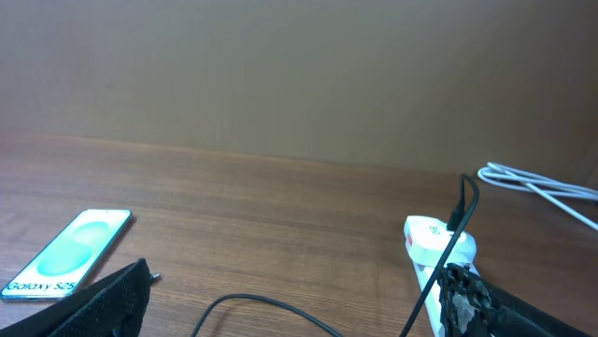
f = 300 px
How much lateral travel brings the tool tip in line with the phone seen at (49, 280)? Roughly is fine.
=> 25 cm to the left.
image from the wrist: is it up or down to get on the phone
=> Down.
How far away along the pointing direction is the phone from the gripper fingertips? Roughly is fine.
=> About 16 cm.
